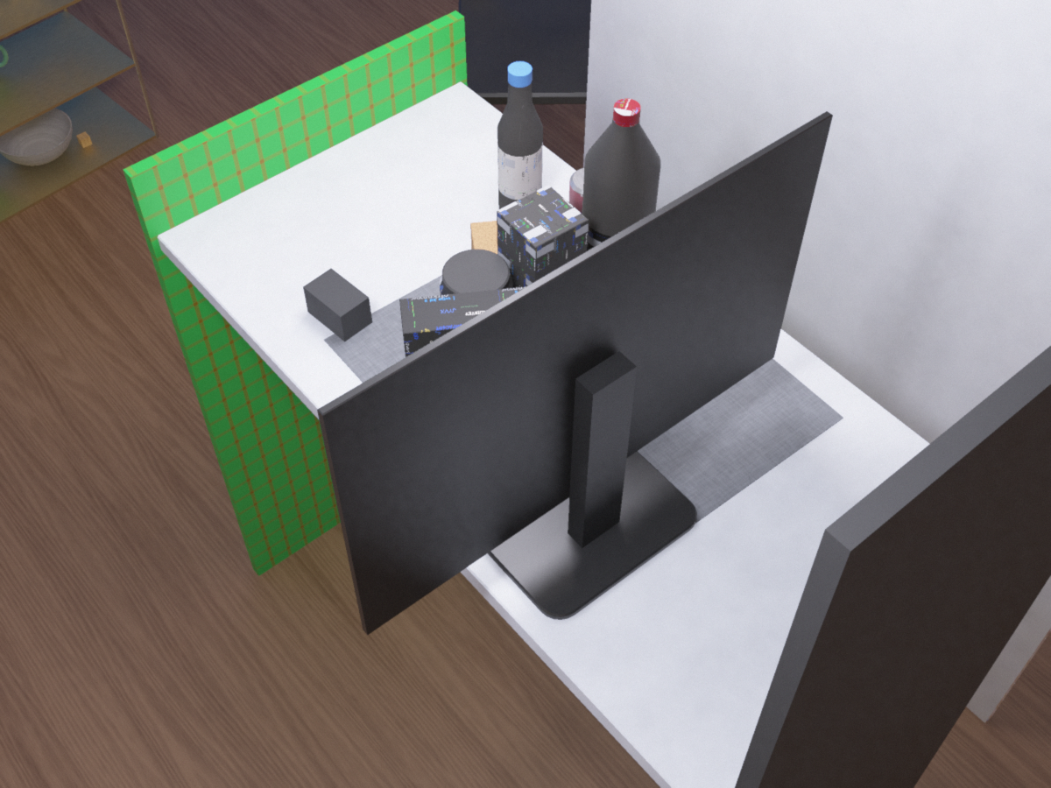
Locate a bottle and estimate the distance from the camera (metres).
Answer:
[519, 139], 1.602 metres

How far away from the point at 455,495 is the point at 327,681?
119.9cm

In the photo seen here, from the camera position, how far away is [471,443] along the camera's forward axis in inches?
44.30

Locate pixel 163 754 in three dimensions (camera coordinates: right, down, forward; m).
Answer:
(-0.629, 0.626, 2.162)

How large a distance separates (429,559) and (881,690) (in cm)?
43.9

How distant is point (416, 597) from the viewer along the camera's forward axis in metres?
1.246

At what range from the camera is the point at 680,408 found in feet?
4.503

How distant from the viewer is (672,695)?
1.275 meters

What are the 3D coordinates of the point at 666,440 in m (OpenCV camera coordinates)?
(0.168, 0.056, 1.476)

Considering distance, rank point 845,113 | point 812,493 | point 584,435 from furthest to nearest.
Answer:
point 845,113 > point 812,493 > point 584,435

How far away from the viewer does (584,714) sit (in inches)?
86.98

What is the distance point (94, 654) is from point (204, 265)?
3.179 feet

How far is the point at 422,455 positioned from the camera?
42.66 inches

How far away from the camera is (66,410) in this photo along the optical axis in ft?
8.649

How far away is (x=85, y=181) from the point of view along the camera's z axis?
10.124 ft

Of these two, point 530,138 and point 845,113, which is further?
point 845,113

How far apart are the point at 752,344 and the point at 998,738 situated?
3.870 ft

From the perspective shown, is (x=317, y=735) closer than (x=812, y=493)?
No
